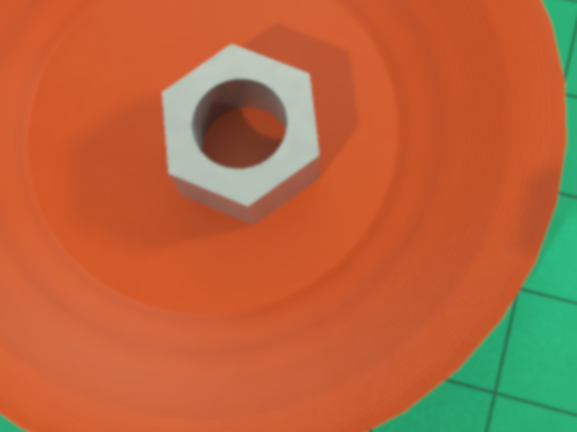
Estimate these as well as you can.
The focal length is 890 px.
the nut @ <223, 96> depth: 0.200 metres
d(the plate @ <169, 285>, the nut @ <223, 96>): 0.044 metres
camera-to-surface at <326, 389> distance: 0.181 metres
lens-to-surface at <170, 189> distance: 0.205 metres
measured depth of the plate @ <169, 285>: 0.199 metres
direct distance the surface at <326, 389>–the surface at <53, 199>: 0.078 metres
the surface at <162, 146> camera range: 0.208 metres
the surface at <237, 213> distance from viewpoint: 0.197 metres
